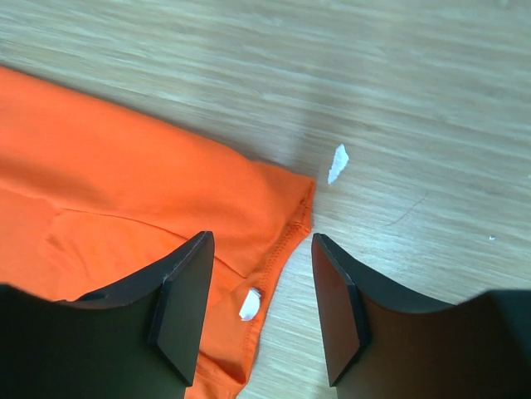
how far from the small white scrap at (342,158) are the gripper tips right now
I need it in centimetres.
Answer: 11.4 centimetres
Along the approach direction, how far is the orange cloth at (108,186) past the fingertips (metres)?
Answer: 0.103 metres
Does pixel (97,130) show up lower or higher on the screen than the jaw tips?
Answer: Higher
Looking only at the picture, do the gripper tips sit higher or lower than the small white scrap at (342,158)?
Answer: Lower
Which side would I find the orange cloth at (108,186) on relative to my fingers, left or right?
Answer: Left
